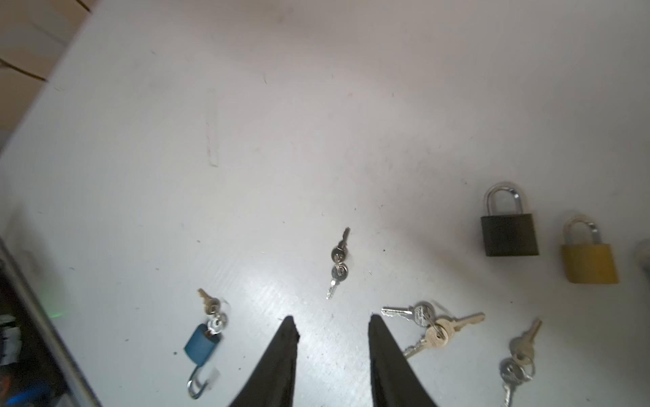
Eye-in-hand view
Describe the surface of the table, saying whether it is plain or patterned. Plain and whitish, with faint marks
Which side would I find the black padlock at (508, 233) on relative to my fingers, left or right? Right.
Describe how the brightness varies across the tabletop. The tabletop is unevenly lit, with the lower middle brighter and the upper right dimmer.
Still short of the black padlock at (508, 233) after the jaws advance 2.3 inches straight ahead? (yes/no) Yes.
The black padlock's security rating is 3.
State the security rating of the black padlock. 3
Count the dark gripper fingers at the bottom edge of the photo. There are two dark gripper fingers.
